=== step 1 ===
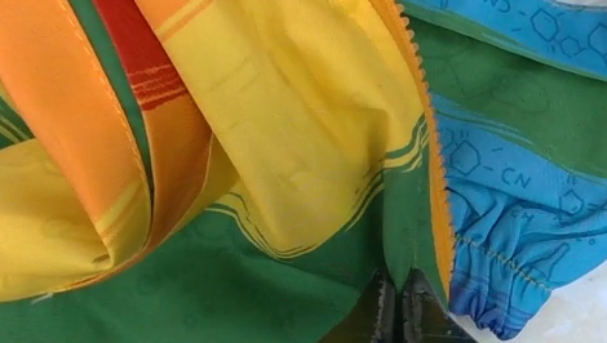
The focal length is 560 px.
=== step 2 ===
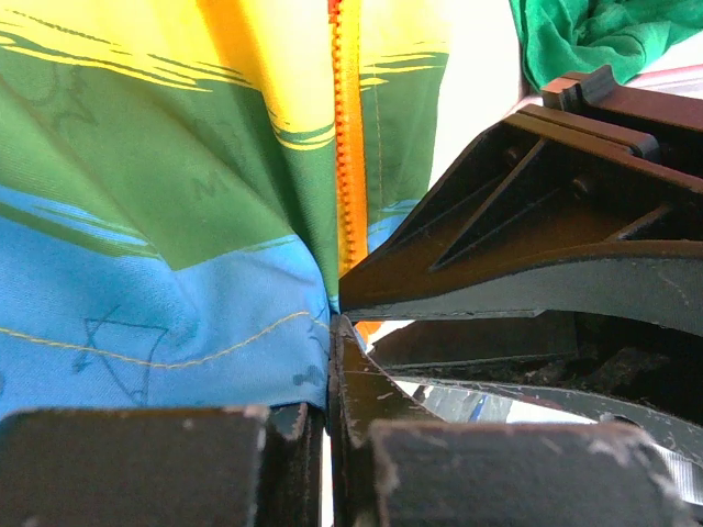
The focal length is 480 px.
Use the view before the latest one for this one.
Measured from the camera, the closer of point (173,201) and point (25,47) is point (25,47).
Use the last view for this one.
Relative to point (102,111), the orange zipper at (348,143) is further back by 0.05 metres.
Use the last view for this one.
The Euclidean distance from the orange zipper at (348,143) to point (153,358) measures 0.09 metres.
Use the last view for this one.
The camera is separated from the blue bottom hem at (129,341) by 0.09 metres.
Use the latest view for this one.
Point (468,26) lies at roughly 0.33 metres from the camera.
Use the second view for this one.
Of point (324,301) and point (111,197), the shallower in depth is point (111,197).
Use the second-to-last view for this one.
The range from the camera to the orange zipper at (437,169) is 0.13 metres.
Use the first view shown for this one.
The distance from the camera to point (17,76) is 0.11 metres.
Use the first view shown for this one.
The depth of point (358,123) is 0.13 metres.
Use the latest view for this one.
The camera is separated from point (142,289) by 0.09 metres.
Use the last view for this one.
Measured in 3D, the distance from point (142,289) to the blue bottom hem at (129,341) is 0.01 metres.
